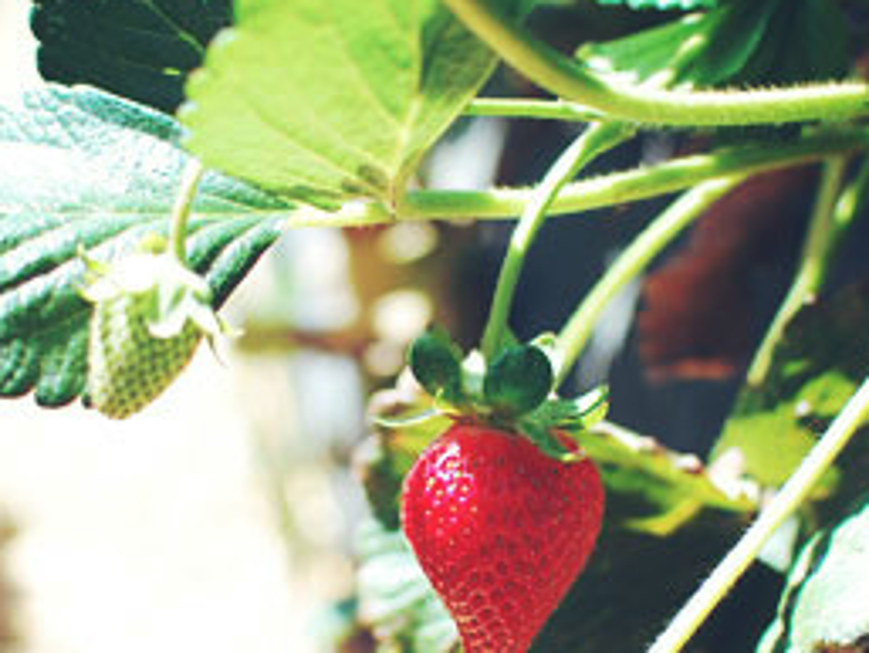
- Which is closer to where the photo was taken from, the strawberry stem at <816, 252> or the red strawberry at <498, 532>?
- the red strawberry
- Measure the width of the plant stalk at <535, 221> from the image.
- 0.3 cm
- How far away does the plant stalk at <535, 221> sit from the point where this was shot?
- 29.3 cm
